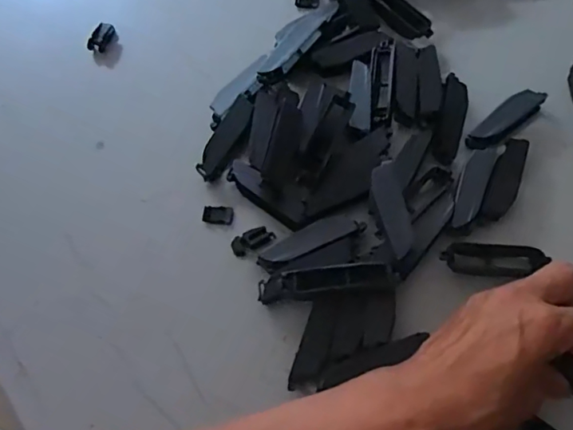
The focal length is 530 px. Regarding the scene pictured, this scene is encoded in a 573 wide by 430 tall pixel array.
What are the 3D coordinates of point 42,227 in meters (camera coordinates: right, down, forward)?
(-0.184, 0.009, 0.412)

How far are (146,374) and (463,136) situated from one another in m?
0.28

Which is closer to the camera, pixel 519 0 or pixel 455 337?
pixel 455 337

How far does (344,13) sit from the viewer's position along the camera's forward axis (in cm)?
42.2

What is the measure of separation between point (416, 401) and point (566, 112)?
0.26 metres

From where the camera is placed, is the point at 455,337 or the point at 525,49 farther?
the point at 525,49

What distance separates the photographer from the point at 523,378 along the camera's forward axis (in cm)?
27.5

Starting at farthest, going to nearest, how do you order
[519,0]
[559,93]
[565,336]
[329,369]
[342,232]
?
[519,0] > [559,93] > [342,232] > [329,369] > [565,336]

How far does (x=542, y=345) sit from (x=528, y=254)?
9.6 centimetres

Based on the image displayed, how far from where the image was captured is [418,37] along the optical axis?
1.393ft

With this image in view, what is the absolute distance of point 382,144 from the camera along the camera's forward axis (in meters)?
0.39

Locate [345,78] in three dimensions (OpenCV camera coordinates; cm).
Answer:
(4.7, -10.8, 41.0)

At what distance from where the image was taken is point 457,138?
1.268 ft

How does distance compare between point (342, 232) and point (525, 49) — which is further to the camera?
point (525, 49)

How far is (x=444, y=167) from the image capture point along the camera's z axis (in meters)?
0.38

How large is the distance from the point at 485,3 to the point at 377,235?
0.816ft

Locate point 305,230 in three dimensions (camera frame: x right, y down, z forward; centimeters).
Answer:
(1.3, 1.0, 36.2)

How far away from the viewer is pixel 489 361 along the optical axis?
277 millimetres

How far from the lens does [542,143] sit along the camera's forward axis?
15.40 inches

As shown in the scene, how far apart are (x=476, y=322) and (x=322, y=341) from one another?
93 mm

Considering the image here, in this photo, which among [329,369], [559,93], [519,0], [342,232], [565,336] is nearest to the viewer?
[565,336]

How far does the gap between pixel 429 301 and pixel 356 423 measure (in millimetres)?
108

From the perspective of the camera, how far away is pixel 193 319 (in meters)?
0.37
